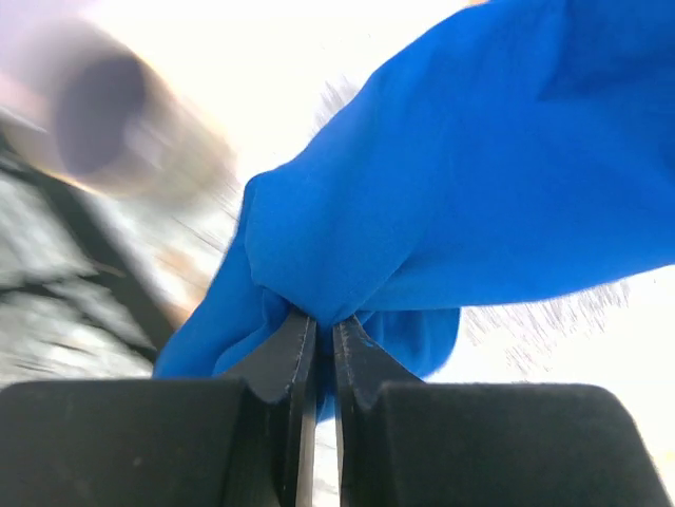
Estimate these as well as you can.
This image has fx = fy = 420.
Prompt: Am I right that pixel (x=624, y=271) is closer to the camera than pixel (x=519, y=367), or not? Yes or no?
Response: yes

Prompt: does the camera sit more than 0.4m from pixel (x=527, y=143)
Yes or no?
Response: no

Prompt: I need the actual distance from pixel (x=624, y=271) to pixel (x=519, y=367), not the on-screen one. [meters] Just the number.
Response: 0.105

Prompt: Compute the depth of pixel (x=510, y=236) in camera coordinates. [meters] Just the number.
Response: 0.279

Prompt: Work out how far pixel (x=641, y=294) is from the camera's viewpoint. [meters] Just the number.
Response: 0.314

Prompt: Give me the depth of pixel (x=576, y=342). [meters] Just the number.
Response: 0.321

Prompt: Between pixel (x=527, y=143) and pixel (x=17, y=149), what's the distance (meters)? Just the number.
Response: 0.367

